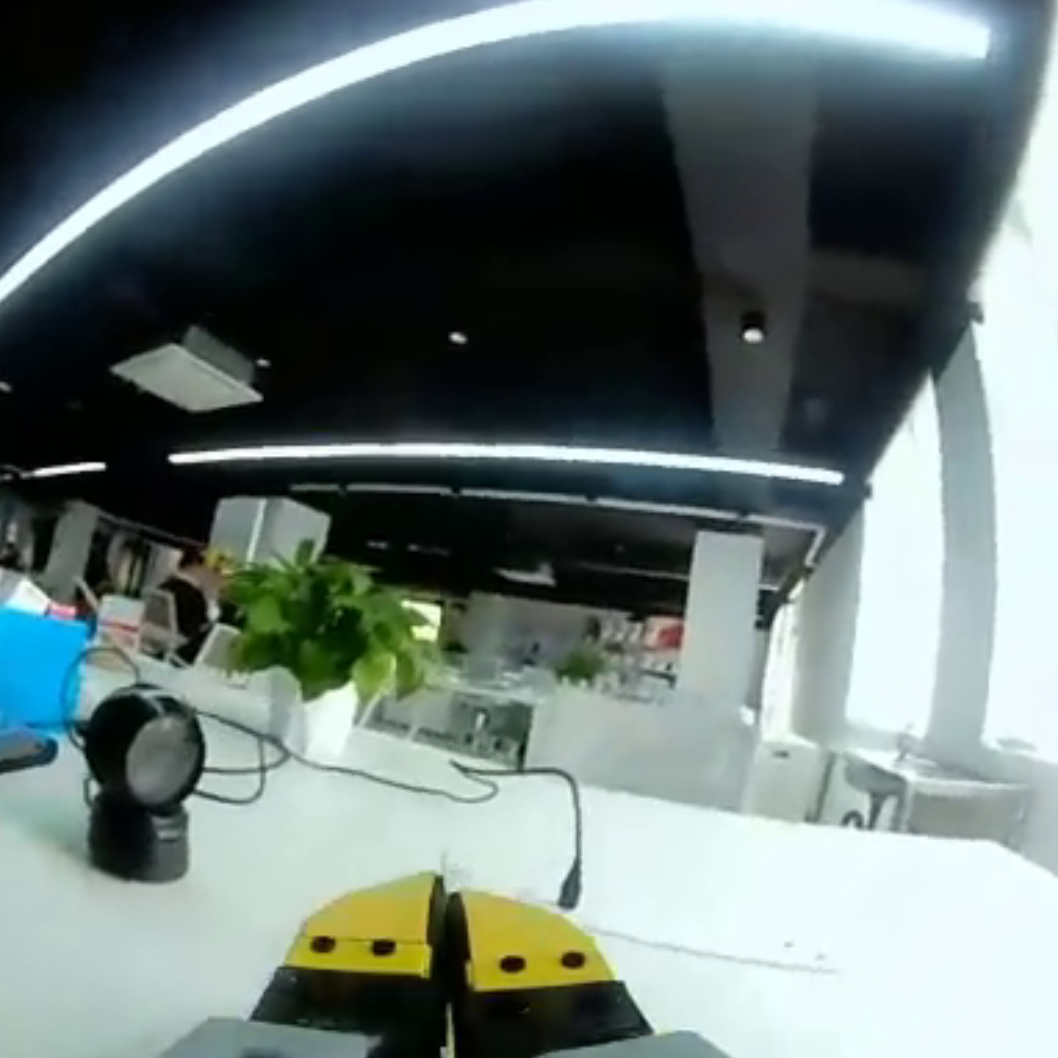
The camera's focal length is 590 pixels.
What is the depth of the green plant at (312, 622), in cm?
90.6
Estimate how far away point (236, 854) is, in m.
0.428
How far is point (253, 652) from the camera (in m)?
0.815
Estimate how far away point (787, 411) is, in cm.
307.9
